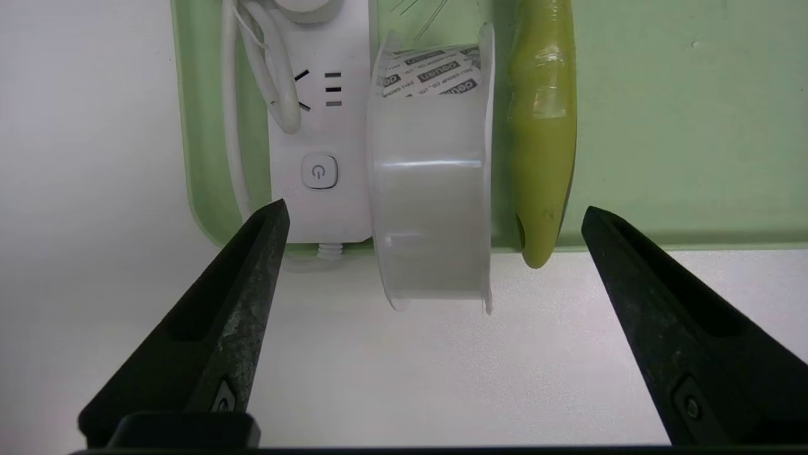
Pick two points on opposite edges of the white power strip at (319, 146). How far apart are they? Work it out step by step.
Physical size ≈ 9.7 cm
Opposite edges: (319, 25), (320, 243)
Apparent size = sqrt((320 - 319)^2 + (243 - 25)^2) = 218 px
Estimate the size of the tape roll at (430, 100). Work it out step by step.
Physical size ≈ 8.3 cm
Opposite edges: (428, 299), (431, 48)
Apparent size = sqrt((431 - 428)^2 + (299 - 48)^2) = 251 px
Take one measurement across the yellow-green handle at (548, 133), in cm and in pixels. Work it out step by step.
Physical size ≈ 2.6 cm
Opposite edges: (513, 133), (576, 133)
Apparent size = 576 - 513 = 63 px
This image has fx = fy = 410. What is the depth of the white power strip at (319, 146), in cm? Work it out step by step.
Distance = focal length * physical size / apparent size = 410 * 9.7 / 218 = 18.2 cm
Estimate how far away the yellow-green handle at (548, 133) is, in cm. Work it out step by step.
Distance = focal length * physical size / apparent size = 410 * 2.6 / 63 = 16.9 cm
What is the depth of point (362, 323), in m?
0.23
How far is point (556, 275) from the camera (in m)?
0.21
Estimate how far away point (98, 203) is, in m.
0.24
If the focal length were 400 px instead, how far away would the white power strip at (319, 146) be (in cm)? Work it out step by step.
Distance = focal length * physical size / apparent size = 400 * 9.7 / 218 = 17.8 cm
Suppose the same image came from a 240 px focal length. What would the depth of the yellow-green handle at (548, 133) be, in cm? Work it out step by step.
Distance = focal length * physical size / apparent size = 240 * 2.6 / 63 = 9.9 cm
